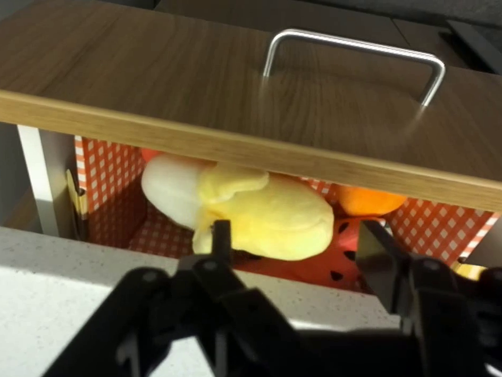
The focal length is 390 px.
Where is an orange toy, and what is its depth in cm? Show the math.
Pixel: (364, 203)
Endpoints: (338, 199), (399, 206)
Size in pixels = √((399 - 338)² + (206 - 199)²) = 61 px
Actual size ≈ 4.5 cm
Distance = focal length × actual size / size in pixels = 390 × 4.5 / 61 = 28.8 cm
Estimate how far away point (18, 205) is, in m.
0.31
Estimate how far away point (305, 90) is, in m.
0.23
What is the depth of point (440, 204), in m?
0.28
